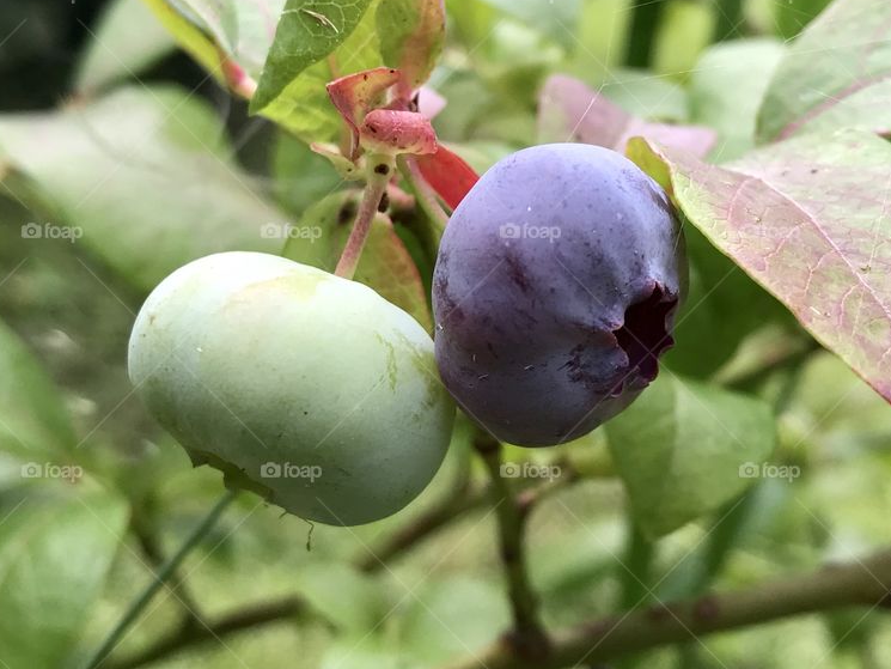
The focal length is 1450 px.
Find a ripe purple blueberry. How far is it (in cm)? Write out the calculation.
Pixel: (556, 292)
Edges: (511, 441), (599, 148)
Size in pixels = sqrt((599 - 511)**2 + (441 - 148)**2) = 306 px
Real size ~ 1.4 cm
Distance from the camera = focal length * real size / size in pixels = 1450 * 1.4 / 306 = 6.6 cm
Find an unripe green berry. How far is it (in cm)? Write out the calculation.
Pixel: (293, 385)
Edges: (145, 304), (439, 464)
Size in pixels = sqrt((439 - 145)**2 + (464 - 304)**2) = 335 px
Real size ~ 1.5 cm
Distance from the camera = focal length * real size / size in pixels = 1450 * 1.5 / 335 = 6.5 cm
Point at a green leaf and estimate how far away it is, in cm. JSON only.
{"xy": [861, 269], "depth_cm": 6.5}
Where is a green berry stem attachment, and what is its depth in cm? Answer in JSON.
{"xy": [365, 211], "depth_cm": 7.3}
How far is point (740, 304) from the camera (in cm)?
10.0
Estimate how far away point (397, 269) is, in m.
0.077
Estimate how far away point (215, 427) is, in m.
0.067
